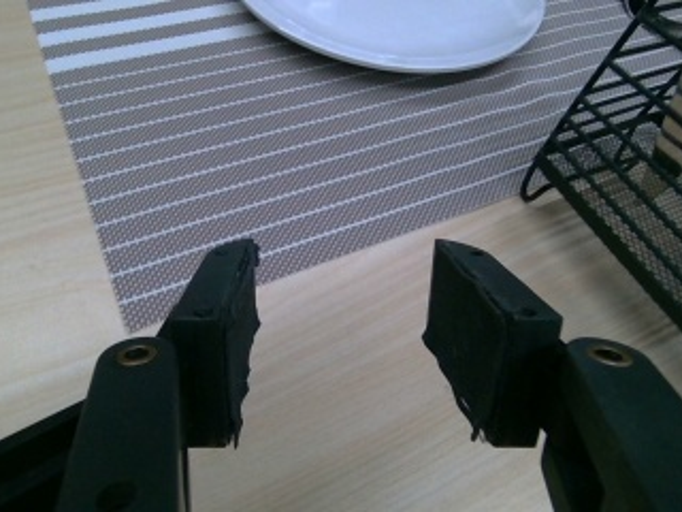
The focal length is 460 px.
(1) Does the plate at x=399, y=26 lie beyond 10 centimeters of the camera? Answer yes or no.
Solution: Yes.
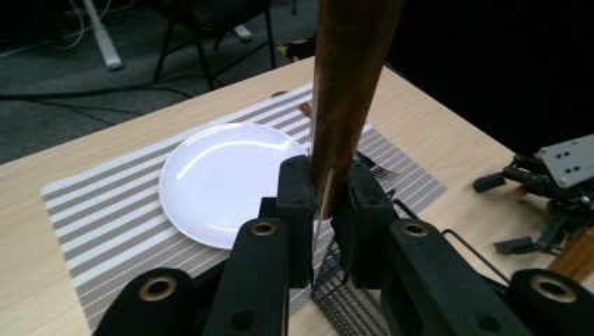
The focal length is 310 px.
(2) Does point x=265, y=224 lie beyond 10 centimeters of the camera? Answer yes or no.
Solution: No.
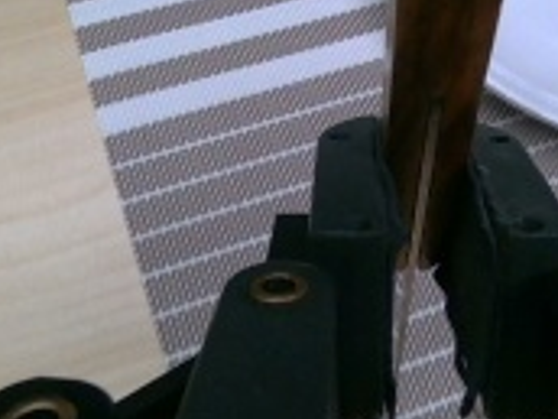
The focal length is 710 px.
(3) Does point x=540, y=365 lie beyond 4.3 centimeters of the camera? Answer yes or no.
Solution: Yes.
